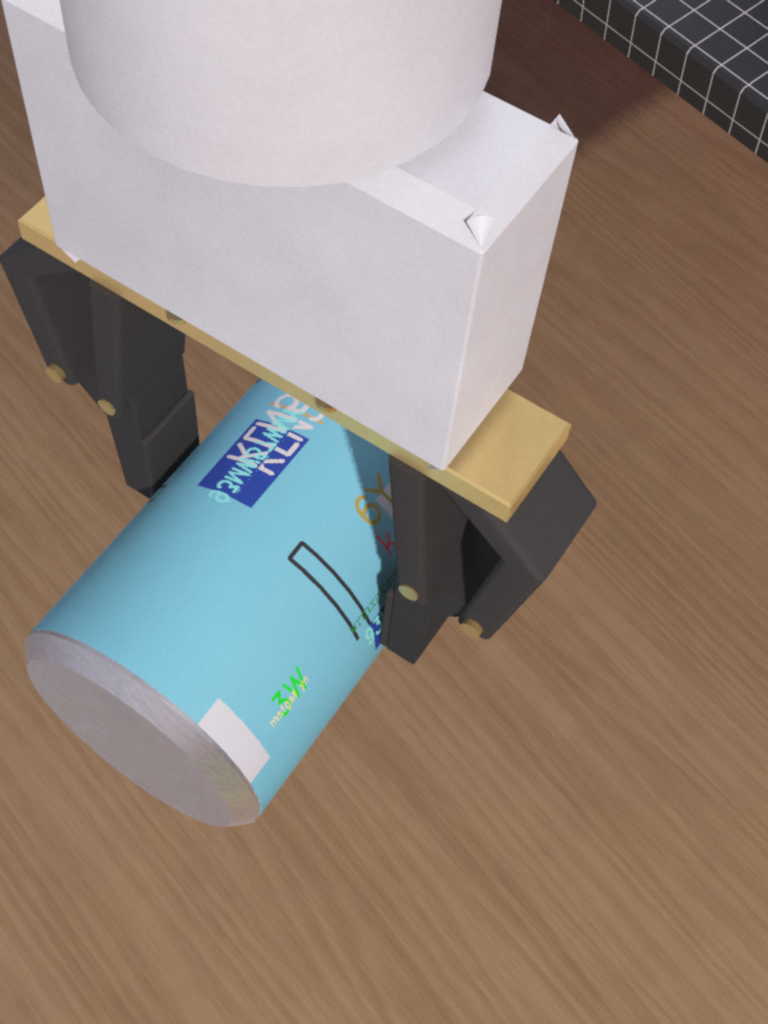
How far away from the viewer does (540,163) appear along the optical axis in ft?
0.622

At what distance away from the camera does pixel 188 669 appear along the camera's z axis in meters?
0.276

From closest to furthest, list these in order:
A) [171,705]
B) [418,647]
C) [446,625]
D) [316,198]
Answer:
1. [316,198]
2. [171,705]
3. [418,647]
4. [446,625]

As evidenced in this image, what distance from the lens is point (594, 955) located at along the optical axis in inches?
51.68

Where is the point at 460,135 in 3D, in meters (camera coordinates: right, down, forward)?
(0.011, -0.053, 0.189)

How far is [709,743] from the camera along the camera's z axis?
141.5 centimetres

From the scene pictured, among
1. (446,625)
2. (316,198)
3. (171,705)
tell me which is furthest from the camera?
(446,625)

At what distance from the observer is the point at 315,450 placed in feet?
0.995

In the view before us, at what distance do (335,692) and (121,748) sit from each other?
5.1cm

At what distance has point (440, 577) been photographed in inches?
10.82

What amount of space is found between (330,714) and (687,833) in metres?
1.146

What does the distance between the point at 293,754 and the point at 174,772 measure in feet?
0.086

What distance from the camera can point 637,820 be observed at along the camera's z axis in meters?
1.377

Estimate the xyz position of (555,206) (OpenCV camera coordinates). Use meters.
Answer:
(0.026, -0.046, 0.203)

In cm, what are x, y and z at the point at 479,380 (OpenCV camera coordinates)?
(1.6, -2.1, 21.8)

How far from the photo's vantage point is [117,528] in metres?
1.554

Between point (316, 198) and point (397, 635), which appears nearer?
point (316, 198)

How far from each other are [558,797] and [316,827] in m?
0.253

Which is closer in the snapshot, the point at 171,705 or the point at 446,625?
the point at 171,705

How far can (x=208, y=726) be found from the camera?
275mm

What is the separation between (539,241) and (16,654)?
53.55 inches

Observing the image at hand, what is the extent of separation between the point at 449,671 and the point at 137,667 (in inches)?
47.29
